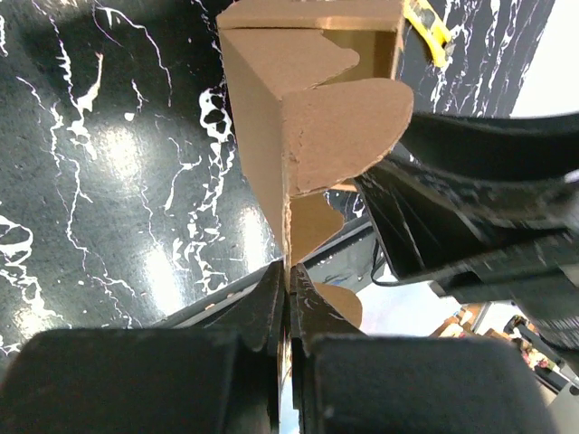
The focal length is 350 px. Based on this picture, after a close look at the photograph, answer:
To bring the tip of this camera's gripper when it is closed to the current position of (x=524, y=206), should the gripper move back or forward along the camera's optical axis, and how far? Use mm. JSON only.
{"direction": "back", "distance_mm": 33}

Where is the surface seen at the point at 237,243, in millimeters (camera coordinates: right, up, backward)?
(-53, -23, -354)

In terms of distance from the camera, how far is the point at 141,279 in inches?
11.90

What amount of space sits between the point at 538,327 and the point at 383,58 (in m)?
0.155

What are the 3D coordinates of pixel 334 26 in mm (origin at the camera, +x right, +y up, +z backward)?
(23, 101, -183)

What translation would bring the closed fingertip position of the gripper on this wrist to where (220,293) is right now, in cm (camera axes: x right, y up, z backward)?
(-7.3, -5.8, -22.5)

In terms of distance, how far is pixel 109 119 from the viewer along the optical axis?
0.224 m

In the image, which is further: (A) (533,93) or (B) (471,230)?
(A) (533,93)

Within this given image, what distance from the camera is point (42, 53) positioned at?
187 millimetres

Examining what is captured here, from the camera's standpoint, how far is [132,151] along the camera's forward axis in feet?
0.797

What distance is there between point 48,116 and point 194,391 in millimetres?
231

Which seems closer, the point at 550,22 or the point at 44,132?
the point at 44,132

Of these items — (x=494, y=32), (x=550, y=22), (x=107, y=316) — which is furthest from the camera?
(x=550, y=22)

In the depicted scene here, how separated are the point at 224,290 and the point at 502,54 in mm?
501

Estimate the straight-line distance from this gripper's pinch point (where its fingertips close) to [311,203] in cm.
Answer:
8.9

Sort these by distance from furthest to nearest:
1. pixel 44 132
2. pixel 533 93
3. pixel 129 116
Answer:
pixel 533 93, pixel 129 116, pixel 44 132

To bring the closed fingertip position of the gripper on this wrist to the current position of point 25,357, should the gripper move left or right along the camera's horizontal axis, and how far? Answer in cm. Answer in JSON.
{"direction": "left", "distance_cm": 2.2}

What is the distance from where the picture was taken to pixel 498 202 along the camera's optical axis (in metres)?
0.127

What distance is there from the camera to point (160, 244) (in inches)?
11.65

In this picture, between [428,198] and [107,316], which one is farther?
[107,316]

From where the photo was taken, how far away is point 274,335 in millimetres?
72

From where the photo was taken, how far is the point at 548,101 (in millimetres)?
634

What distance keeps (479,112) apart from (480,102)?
17 millimetres

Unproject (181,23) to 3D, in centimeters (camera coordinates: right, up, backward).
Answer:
(-7.0, 12.5, -22.2)

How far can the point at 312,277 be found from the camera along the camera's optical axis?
47.3 centimetres

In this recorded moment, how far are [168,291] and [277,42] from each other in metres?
0.242

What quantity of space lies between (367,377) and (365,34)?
7.86 inches
